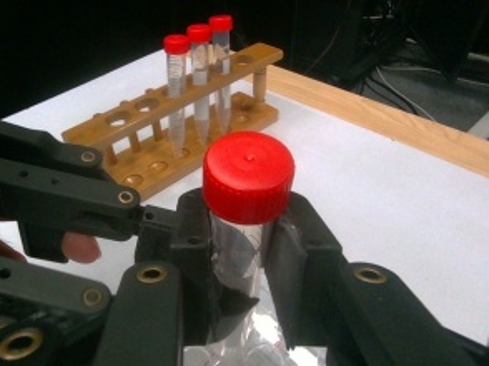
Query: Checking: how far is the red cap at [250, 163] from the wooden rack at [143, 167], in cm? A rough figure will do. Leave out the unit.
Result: 31
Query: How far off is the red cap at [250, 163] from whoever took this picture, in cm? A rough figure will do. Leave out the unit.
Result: 7
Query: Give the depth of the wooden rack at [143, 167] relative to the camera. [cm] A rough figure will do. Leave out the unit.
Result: 37
